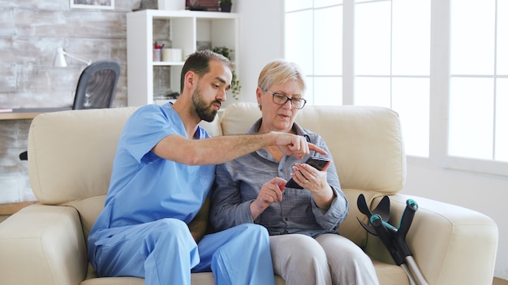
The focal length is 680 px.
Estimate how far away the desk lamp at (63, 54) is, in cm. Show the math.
Endpoints: (53, 61), (92, 61)
Real span ≈ 30.4 cm
Span in pixels = 92 - 53 = 39 px
Depth = focal length * real span / span in pixels = 680 * 30.4 / 39 = 530.1 cm
